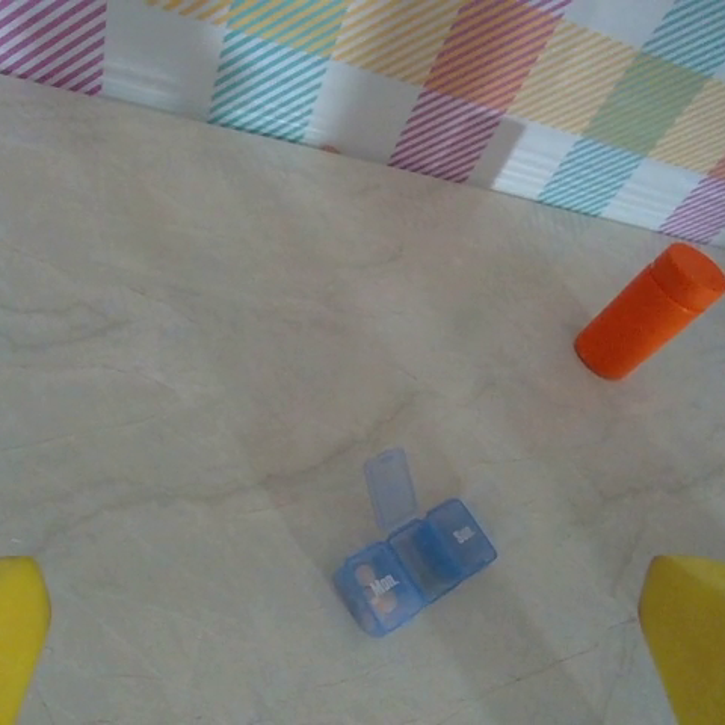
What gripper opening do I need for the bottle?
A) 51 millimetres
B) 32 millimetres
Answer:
A
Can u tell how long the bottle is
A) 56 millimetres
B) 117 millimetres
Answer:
B
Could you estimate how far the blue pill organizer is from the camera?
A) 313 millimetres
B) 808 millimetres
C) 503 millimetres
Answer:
A
